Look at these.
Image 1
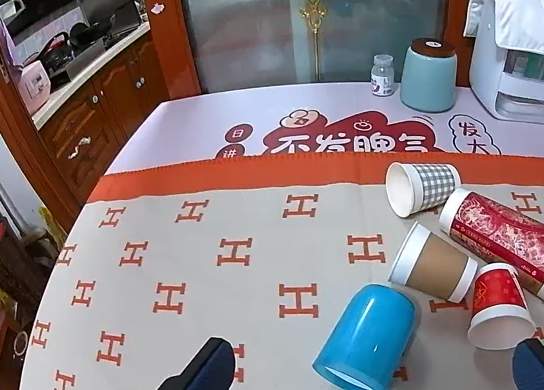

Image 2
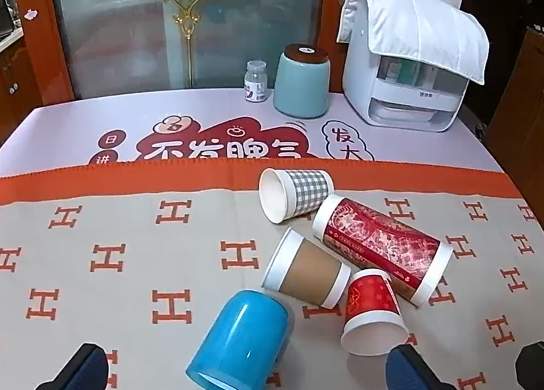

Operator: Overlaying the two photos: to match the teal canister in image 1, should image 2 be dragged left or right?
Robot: right
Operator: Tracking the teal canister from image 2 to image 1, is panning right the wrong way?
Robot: no
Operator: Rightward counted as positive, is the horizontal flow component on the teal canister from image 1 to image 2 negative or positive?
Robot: negative
